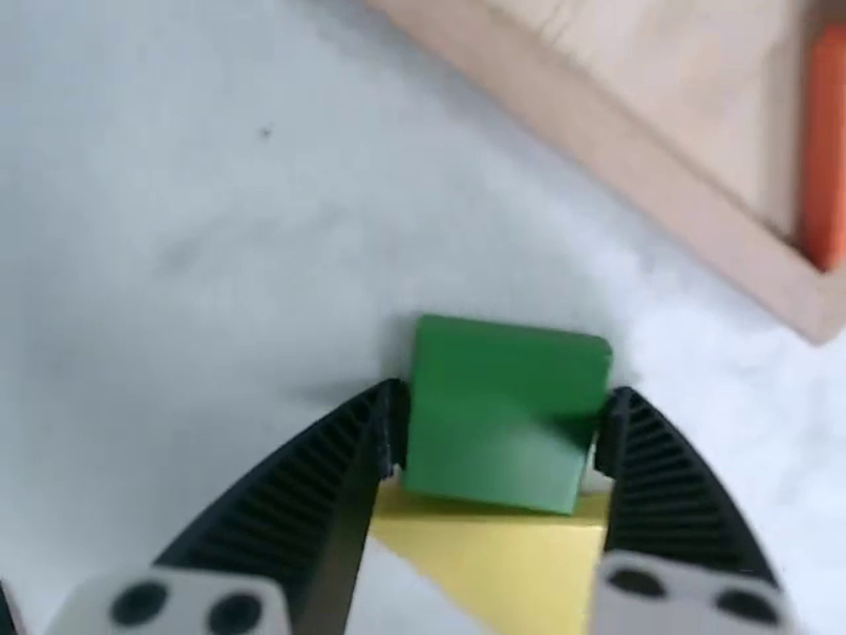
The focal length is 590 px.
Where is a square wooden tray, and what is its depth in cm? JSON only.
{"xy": [670, 98], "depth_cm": 9.5}
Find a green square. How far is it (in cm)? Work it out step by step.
Pixel: (506, 397)
Opposite edges: (413, 402), (595, 427)
Size in pixels = sqrt((595 - 413)^2 + (427 - 402)^2) = 184 px
Real size ≈ 3.4 cm
Depth = focal length * real size / size in pixels = 590 * 3.4 / 184 = 10.9 cm
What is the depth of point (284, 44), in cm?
9.5
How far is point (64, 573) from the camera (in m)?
0.136
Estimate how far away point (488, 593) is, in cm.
12.7
